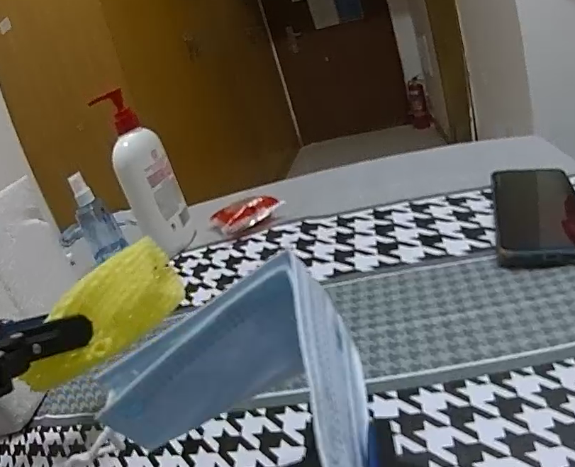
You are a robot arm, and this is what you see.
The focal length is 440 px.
distance camera to the blue face mask at (235, 353) - 0.14 metres
camera range to the surface at (480, 426) - 0.17 metres
the surface at (110, 130) observed depth - 1.52 metres
the surface at (352, 24) camera depth - 3.49 metres
distance camera to the surface at (113, 44) - 1.37 metres
the surface at (129, 8) distance from viewpoint - 1.48 metres
